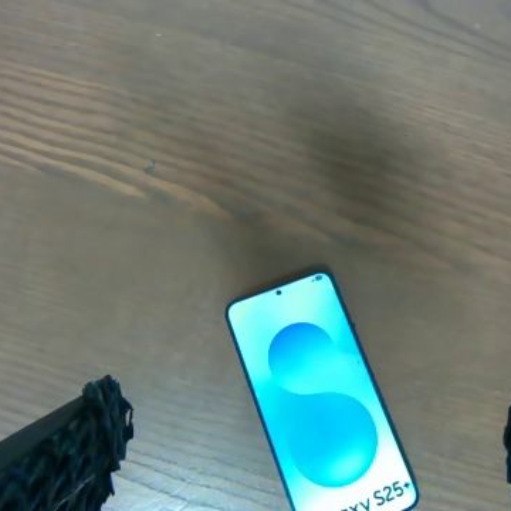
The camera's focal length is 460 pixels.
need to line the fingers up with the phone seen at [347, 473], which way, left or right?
Right

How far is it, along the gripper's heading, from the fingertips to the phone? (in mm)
120 mm

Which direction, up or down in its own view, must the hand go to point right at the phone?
Down

